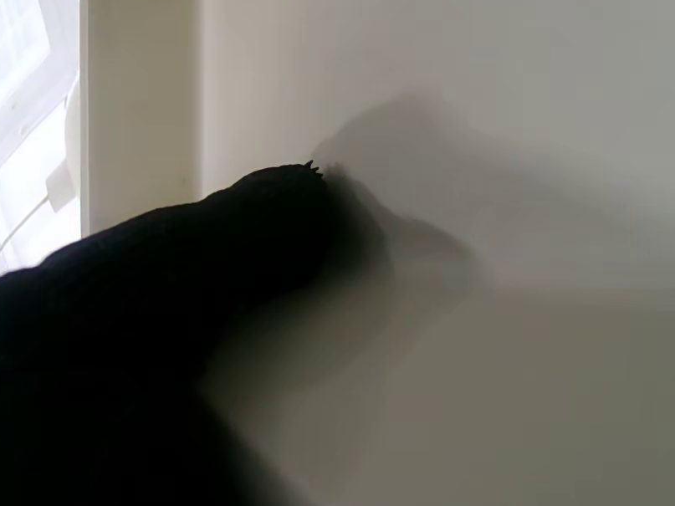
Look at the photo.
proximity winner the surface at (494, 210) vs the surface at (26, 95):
The surface at (494, 210)
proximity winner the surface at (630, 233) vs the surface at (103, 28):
The surface at (630, 233)
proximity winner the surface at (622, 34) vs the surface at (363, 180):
The surface at (622, 34)
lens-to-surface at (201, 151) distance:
16 centimetres
